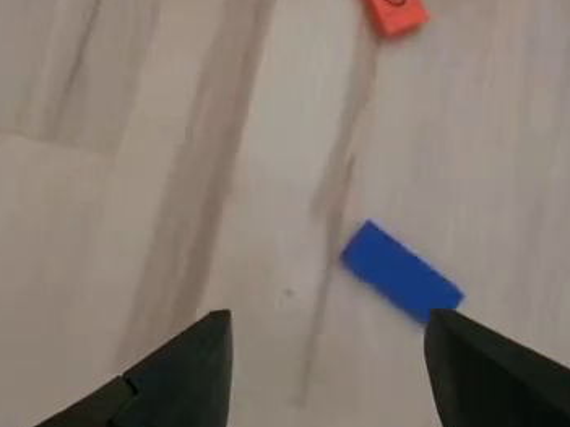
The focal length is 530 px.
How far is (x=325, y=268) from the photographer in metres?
0.21

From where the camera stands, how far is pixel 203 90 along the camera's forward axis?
21.7cm

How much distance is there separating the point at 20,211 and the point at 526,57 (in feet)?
0.72

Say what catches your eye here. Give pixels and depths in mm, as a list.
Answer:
- loose blue eraser [400, 270]: 203 mm

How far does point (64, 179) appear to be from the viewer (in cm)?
20.4

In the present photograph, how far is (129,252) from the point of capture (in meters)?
0.20

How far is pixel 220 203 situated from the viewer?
0.21 metres

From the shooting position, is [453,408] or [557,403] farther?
[453,408]

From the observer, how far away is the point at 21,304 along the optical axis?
194mm

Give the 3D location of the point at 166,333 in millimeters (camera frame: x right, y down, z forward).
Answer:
(-45, 46, 196)

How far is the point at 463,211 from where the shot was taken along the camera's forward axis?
21.5cm

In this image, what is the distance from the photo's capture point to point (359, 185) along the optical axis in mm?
214

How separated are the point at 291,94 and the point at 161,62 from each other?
0.180 feet

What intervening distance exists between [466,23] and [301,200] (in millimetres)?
108

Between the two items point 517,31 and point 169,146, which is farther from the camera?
point 517,31

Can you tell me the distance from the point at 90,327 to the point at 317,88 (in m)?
0.13

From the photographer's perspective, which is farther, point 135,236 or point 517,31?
point 517,31

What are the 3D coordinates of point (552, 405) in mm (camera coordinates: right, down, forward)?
(33, 24, 64)
